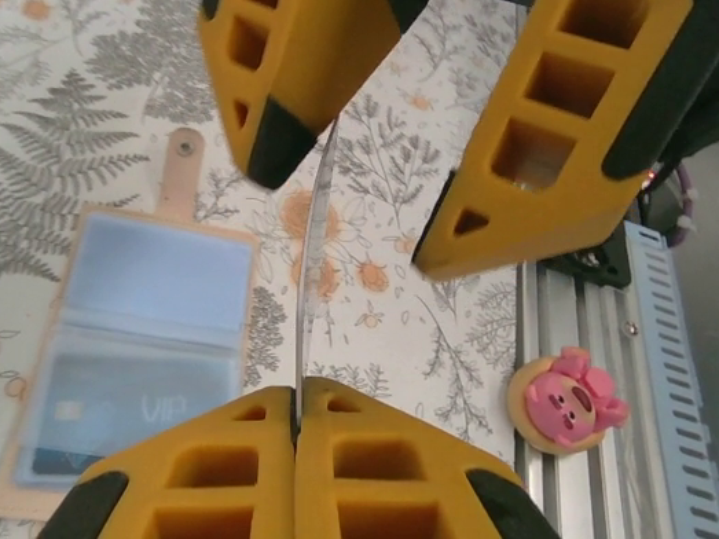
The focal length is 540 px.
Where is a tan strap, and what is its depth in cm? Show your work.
Location: (184, 154)
Edges: (174, 219), (190, 128)
Span in the image = sqrt((190 - 174)**2 + (219 - 128)**2) = 92 px
Physical span ~ 5.6 cm
Distance from the camera = focal length * physical span / span in the image = 540 * 5.6 / 92 = 32.9 cm
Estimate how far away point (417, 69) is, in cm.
46.2
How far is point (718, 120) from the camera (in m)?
0.313
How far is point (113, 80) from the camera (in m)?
0.374
